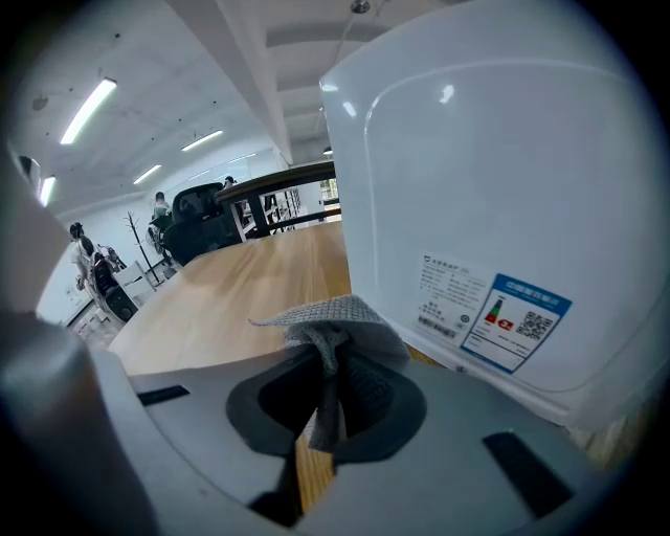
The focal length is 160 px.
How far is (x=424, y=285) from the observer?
3.93 inches

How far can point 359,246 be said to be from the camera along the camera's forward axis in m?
0.14

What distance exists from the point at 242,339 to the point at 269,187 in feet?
2.24

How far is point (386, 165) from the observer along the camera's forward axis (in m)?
0.09

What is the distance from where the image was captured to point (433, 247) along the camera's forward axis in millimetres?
85

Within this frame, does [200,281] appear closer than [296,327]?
No

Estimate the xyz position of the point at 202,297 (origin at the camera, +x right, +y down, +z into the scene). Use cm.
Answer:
(-31.5, 7.5, 31.3)

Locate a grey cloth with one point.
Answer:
(330, 325)

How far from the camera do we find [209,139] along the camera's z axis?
3206 millimetres

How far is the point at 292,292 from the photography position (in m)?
0.29

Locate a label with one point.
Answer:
(515, 322)

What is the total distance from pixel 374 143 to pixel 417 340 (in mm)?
157

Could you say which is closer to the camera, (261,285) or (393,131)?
(393,131)

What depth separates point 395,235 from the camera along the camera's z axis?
0.340 feet

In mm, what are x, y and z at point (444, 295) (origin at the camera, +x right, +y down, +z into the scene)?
(72, 19, 90)

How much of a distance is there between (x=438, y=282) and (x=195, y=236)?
39.57 inches

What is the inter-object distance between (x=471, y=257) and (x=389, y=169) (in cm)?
6.9

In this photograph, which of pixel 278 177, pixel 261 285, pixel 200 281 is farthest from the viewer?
pixel 278 177

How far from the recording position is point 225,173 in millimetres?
3974
